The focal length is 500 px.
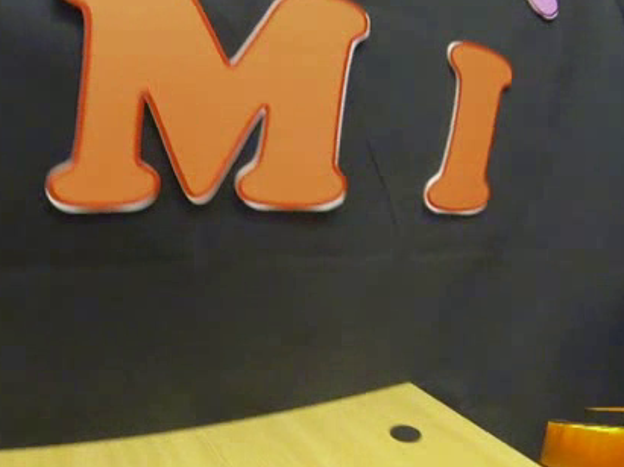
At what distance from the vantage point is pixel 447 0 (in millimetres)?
588

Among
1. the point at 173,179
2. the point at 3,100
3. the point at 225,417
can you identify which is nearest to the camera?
the point at 3,100

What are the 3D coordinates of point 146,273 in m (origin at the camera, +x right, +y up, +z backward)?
(-0.186, -0.051, -0.522)

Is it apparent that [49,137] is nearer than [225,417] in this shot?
Yes

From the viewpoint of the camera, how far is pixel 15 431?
50.4 centimetres

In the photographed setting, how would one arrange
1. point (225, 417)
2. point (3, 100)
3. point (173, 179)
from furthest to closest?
point (225, 417) > point (173, 179) > point (3, 100)

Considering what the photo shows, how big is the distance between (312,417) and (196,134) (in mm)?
536

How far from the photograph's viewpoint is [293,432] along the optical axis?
2.272ft

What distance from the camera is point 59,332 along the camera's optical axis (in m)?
0.49

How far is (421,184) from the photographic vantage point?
2.163 feet

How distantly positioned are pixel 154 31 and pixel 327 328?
489 millimetres

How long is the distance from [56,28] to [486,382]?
3.350 feet

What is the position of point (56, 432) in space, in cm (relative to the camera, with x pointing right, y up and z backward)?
(-33.1, -30.8, -53.6)

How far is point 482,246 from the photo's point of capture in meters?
0.77

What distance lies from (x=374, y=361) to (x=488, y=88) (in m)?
0.51

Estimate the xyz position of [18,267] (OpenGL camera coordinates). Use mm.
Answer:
(-306, -36, -444)

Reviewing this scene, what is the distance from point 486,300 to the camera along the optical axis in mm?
836

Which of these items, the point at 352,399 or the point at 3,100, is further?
the point at 352,399

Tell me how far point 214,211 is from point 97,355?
24.6 cm

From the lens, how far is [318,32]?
51.1 cm

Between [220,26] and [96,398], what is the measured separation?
1.753ft

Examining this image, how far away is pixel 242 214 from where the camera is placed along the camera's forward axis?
552 mm

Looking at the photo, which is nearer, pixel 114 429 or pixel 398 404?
pixel 114 429
